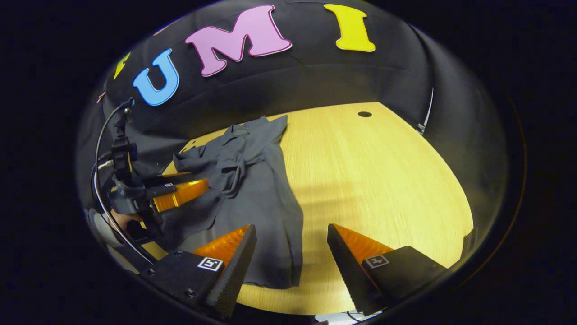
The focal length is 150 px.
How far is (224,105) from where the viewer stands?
554mm

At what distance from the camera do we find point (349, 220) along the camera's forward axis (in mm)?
220

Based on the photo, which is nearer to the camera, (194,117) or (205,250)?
(205,250)

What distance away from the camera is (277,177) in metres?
0.305

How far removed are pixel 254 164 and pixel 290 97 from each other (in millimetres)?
373

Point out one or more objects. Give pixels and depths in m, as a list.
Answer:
- garment [257, 189]: 0.324 m
- light wooden table [383, 180]: 0.258 m

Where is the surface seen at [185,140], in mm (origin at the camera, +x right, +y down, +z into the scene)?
(-658, -183, 735)

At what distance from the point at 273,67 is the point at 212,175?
470 mm

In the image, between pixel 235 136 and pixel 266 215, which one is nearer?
pixel 266 215

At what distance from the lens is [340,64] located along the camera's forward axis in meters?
0.397

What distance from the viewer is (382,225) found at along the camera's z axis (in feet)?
0.624

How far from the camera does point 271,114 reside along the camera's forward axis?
0.633 meters

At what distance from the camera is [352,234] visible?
11.0cm

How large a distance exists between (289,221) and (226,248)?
16.1 centimetres

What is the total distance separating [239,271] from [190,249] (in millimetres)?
288

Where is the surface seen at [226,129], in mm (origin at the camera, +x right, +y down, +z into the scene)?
(-301, -198, 631)

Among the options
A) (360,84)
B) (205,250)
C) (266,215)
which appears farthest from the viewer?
(360,84)

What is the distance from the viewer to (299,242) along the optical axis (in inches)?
8.35
